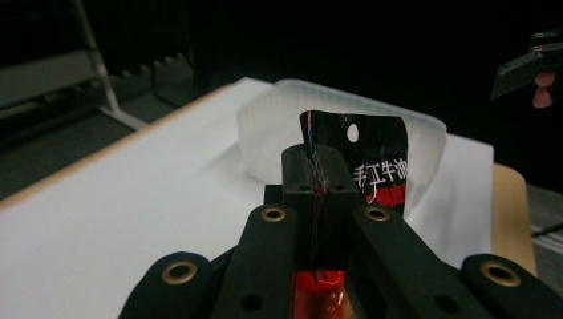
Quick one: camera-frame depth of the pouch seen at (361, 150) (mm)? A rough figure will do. 121 mm
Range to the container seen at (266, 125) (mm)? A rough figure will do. 401 mm
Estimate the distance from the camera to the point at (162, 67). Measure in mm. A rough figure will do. 2299 mm
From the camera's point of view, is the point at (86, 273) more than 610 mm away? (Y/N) N
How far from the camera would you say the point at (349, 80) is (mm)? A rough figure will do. 1039 mm
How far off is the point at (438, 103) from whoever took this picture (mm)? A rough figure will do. 913 mm
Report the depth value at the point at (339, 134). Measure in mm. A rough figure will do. 117 mm
